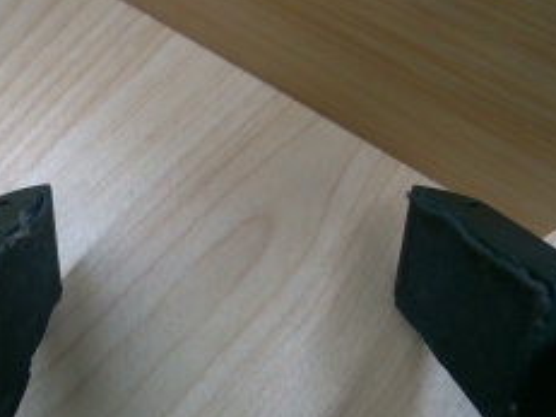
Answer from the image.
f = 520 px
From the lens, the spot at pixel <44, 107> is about 0.12 m away.
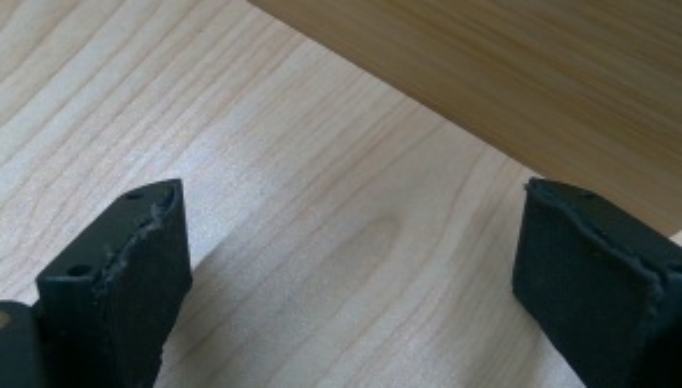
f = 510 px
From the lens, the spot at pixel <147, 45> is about 0.13 m away.
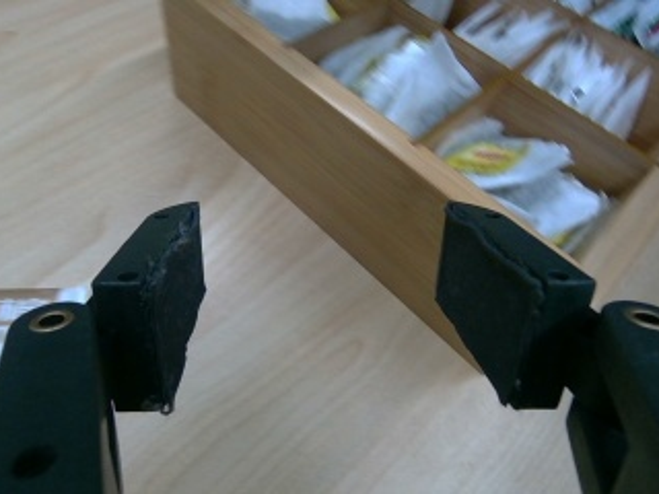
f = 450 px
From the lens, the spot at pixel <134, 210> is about 0.22 m away.
